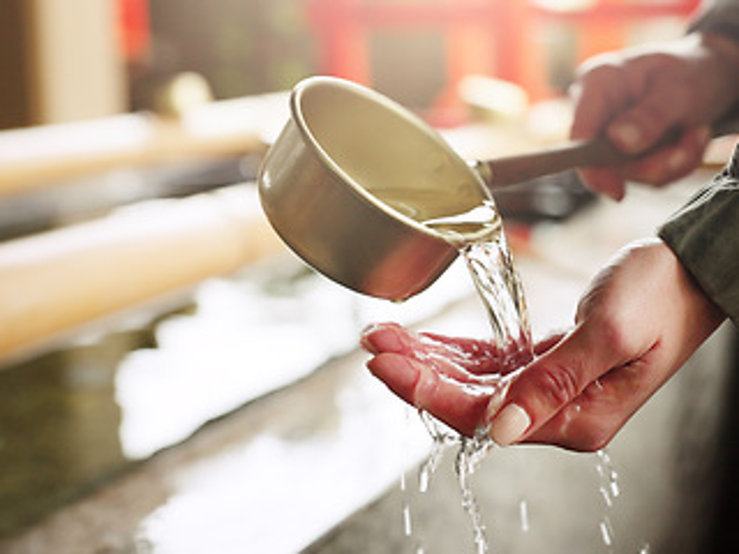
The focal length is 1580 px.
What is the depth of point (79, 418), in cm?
96.6
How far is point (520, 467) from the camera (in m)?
0.991
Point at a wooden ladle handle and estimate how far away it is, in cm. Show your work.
Pixel: (550, 162)
Opposite edges: (479, 174), (629, 155)
Size in pixels = √((629 - 479)² + (174 - 155)²) = 151 px
Real size ≈ 9.3 cm
Depth = focal length × real size / size in pixels = 1580 × 9.3 / 151 = 97.3 cm
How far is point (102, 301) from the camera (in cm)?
117.5
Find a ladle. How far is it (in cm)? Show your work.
Pixel: (370, 169)
Opposite edges: (259, 183), (624, 160)
Size in pixels = √((624 - 259)² + (183 - 160)²) = 366 px
Real size ≈ 18.7 cm
Depth = focal length × real size / size in pixels = 1580 × 18.7 / 366 = 80.7 cm
